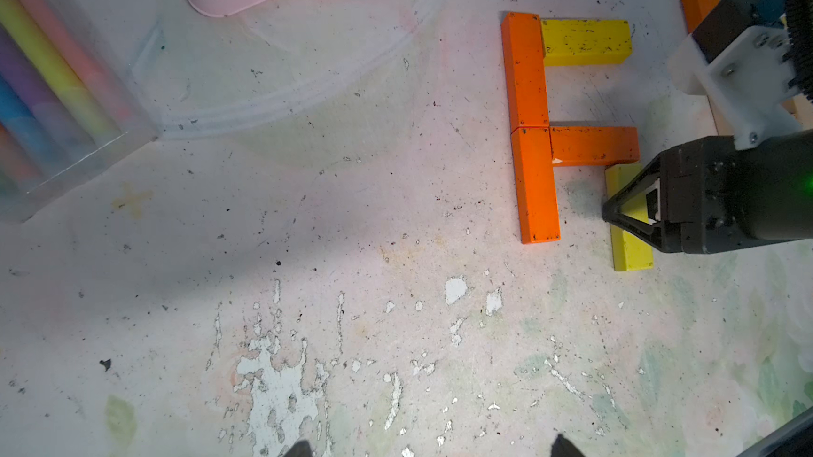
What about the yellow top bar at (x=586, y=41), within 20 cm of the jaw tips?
nope
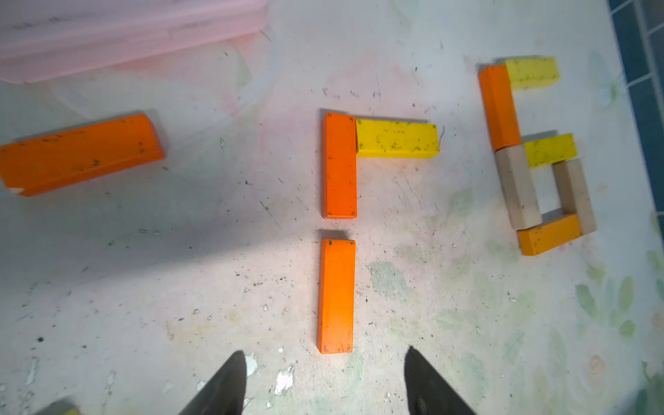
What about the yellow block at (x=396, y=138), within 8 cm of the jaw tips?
nope
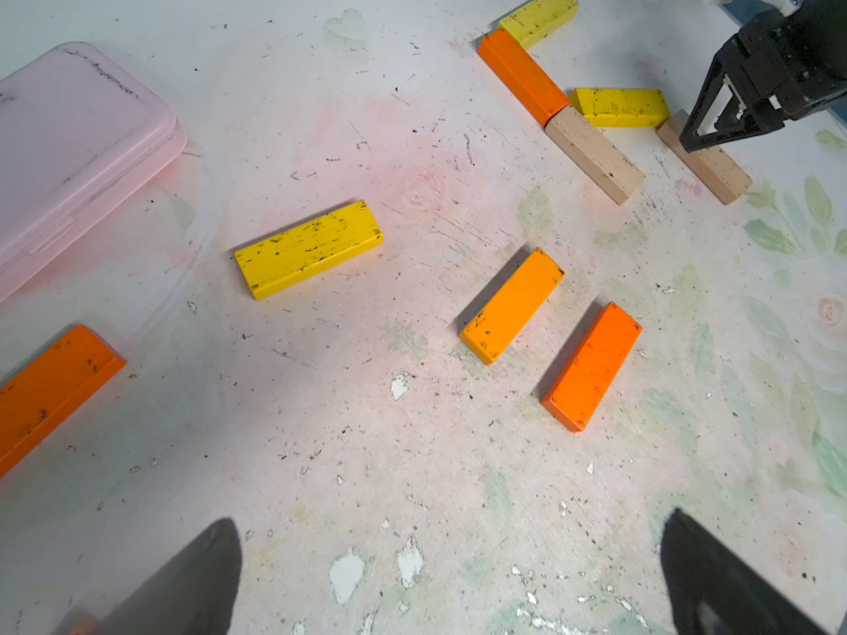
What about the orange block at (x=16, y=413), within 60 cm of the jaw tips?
yep
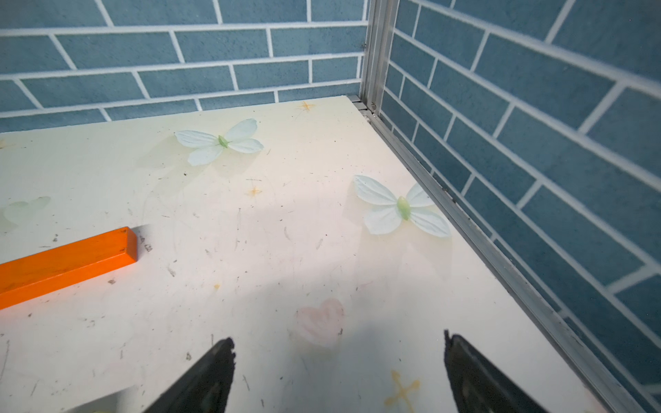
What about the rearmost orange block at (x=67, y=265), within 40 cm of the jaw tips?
yep
